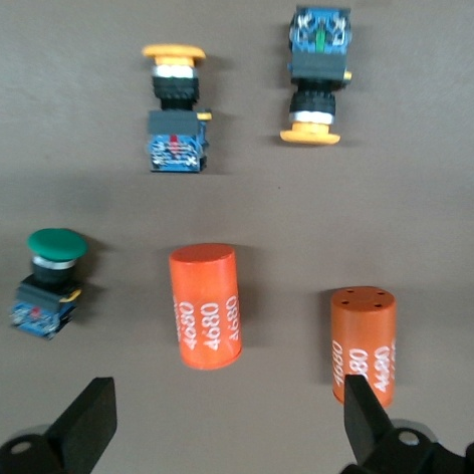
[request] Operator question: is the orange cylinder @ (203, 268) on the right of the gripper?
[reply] Nope.
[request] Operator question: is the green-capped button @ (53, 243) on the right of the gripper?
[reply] Nope.
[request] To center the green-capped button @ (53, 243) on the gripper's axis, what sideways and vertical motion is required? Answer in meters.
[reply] Left by 0.134 meters / up by 0.048 meters.
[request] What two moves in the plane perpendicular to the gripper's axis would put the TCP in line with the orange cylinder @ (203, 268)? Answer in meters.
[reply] Left by 0.024 meters / up by 0.034 meters.
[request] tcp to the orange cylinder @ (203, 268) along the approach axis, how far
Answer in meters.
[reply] About 0.093 meters.
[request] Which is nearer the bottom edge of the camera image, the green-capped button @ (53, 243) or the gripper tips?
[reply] The gripper tips.
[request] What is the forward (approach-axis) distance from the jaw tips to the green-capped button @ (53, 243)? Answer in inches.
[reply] About 4.5 inches.
